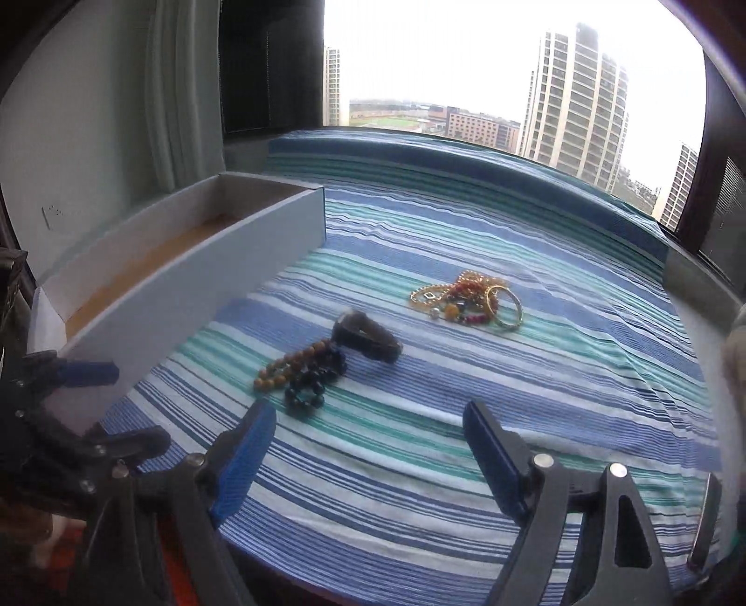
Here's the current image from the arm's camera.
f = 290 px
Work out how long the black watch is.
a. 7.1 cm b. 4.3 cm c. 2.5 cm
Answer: a
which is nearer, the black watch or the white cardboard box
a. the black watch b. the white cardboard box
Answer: a
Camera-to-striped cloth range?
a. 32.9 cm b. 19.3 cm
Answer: b
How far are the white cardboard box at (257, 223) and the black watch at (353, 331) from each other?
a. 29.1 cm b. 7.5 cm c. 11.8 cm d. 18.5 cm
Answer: d
